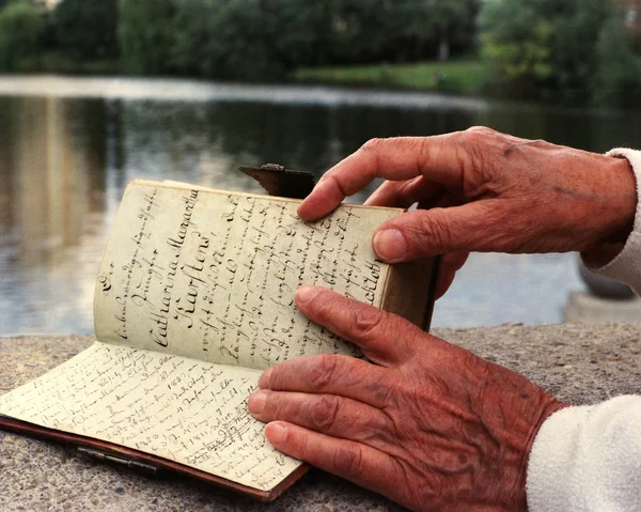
To pick up the yellowed page at (229, 274), how wide is it across? Tell me briefly.

9.1 cm

From this vantage point, how far off is the yellowed page at (229, 274)? Tell me briefly.

It's about 63.2 cm away.

Okay, and how long is the metal clasp on book at (119, 460)? Tell me briefly.

It measures roughly 4.1 cm.

How long is the yellowed page at (229, 274) from one end to the other? Tell me briefly.

I'd guess 15.3 cm.

